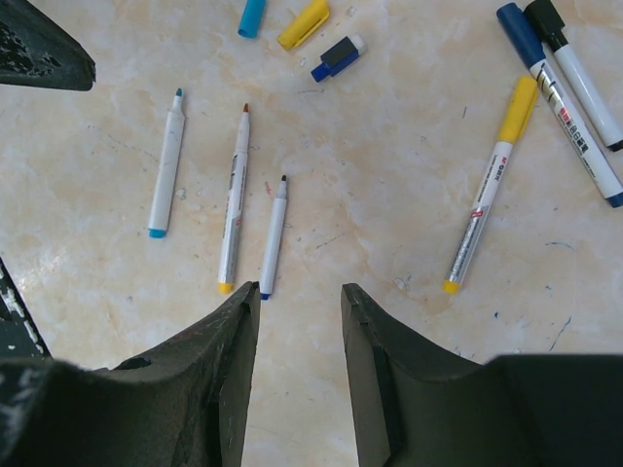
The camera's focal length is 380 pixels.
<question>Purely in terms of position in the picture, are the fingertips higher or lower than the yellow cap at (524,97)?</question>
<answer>lower</answer>
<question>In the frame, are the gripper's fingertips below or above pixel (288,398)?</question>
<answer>above</answer>
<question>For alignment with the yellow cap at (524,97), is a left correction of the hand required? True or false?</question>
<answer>false</answer>
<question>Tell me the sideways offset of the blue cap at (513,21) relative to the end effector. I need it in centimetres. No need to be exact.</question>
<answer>right 13</answer>
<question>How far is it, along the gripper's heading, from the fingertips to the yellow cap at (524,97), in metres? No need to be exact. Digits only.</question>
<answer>0.13</answer>
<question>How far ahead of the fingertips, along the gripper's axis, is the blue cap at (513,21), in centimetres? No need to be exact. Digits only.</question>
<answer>17</answer>
